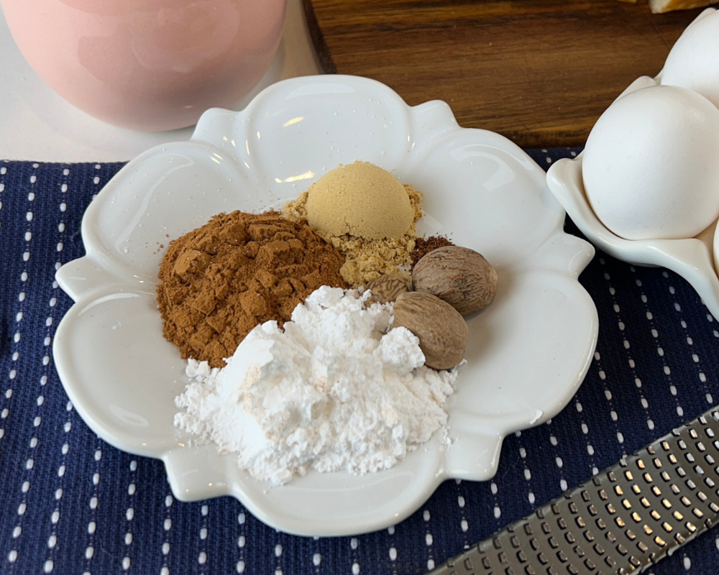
**Question:** Grasp planning: width of the whole nutmeg @ (456, 278)? I need it in cm.
**Answer:** 1.8cm

**Question:** Grasp planning: width of the yellow spice powder @ (369, 249)? I need it in cm.
**Answer:** 4.3cm

**Question:** If you measured the white powder pile @ (319, 392) with a tape, what would you get along its longest side? I need it in cm.
**Answer:** 8.1cm

**Question:** the depth at the pile of ground cinnamon @ (239, 280)? I need it in cm.
**Answer:** 29.7cm

**Question:** Could you tell me how long the whole nutmeg @ (456, 278) is in the real world? I need it in cm.
**Answer:** 2.6cm

